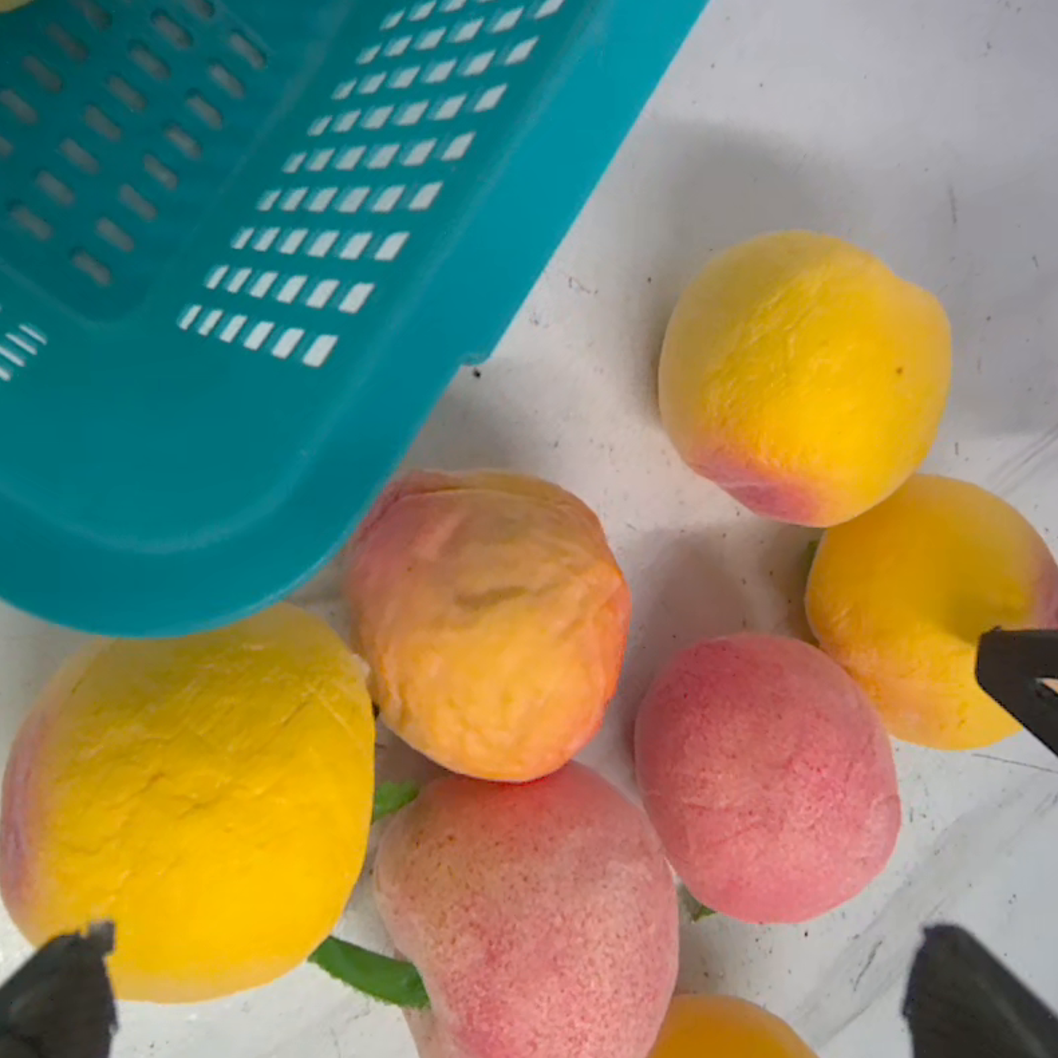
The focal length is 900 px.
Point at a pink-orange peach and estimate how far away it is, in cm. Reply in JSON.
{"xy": [520, 873], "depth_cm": 20.4}
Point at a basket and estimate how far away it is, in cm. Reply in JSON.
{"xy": [74, 276], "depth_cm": 20.7}
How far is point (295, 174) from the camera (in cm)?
20.3
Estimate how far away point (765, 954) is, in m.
0.32
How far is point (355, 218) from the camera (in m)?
0.17
